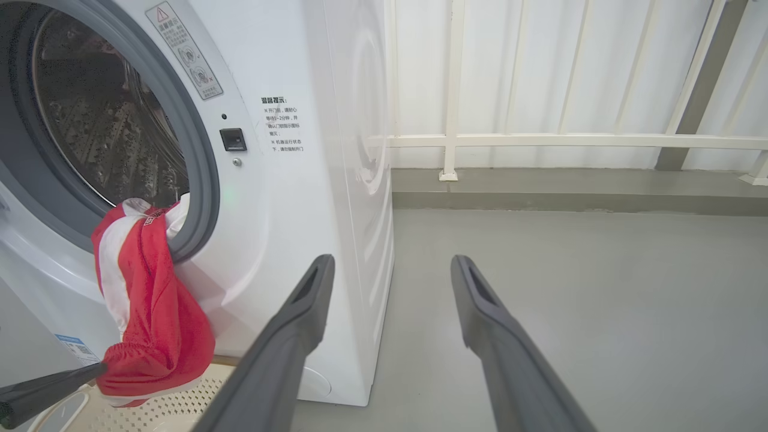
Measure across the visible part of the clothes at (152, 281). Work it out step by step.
Physical size: about 25.2 cm
Endpoints: (150, 204), (156, 396)
Apparent size = sqrt((156 - 150)^2 + (396 - 204)^2) = 192 px
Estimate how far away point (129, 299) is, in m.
0.363
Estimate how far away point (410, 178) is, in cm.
116.3
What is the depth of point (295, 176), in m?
0.274
